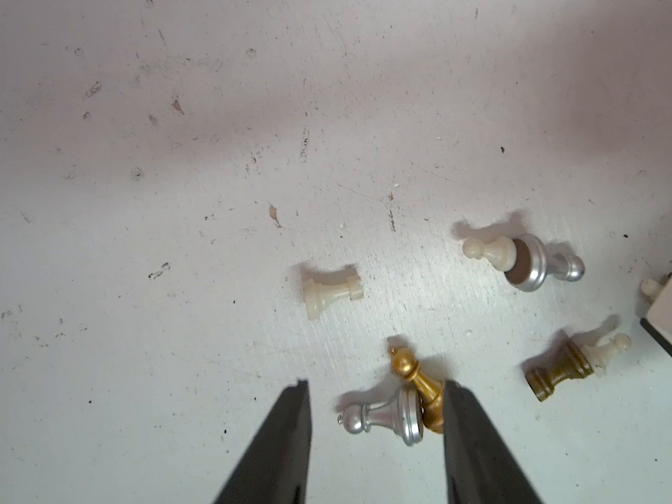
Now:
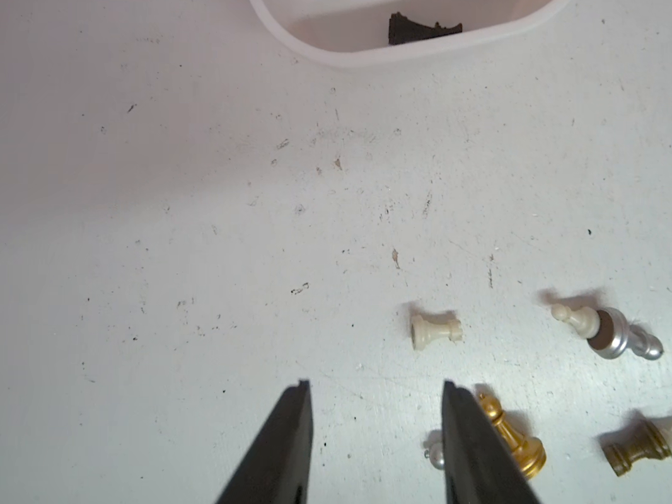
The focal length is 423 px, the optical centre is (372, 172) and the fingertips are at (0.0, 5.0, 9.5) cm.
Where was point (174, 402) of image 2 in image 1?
[30, 426]
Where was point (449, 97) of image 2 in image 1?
out of view
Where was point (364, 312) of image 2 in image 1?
[245, 284]
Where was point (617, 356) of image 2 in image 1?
[536, 288]
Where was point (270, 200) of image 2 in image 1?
[93, 168]
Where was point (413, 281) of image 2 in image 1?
[300, 239]
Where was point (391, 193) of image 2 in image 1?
[255, 135]
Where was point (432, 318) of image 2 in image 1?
[327, 279]
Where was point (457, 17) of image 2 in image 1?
out of view
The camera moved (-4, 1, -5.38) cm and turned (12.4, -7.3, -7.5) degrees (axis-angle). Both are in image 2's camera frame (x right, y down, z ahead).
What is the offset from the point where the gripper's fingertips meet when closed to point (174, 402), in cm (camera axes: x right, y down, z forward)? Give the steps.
In image 1: (30, 426)
Lens distortion: small
Without the rotation = (30, 426) rotated by (-12.4, 7.3, 7.5) degrees = (32, 485)
Shift in x = 32 - 174 = -142 px
Pixels from centre = 32 - 372 = -340 px
Depth = (focal length * move right - pixels from centre * move ahead) / shift = (423 * (-4) - (-340) * (-5.38)) / (-142) = (-1692 - 1829.2) / (-142) = -3521.2 / (-142) = 24.8 cm
Right of the camera ≈ -11.6 cm
Down from the camera ≈ 12.7 cm
From the fingertips = (right, down, depth) - fingertips = (-11.6, 12.7, 24.8) - (0.0, 5.0, 9.5) = (-11.6, 7.7, 15.3) cm
If I closed now, would that point be between the fingertips? no
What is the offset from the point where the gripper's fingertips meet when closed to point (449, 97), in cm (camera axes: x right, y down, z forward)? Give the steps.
In image 1: out of view, so can't triangulate
Estimated depth ≈ 25.2 cm
Right of the camera ≈ 4.6 cm
Down from the camera ≈ -4.1 cm
From the fingertips = (right, down, depth) - fingertips = (4.6, -4.1, 25.2) - (0.0, 5.0, 9.5) = (4.6, -9.1, 15.7) cm
If I closed now, would that point be between the fingertips? no
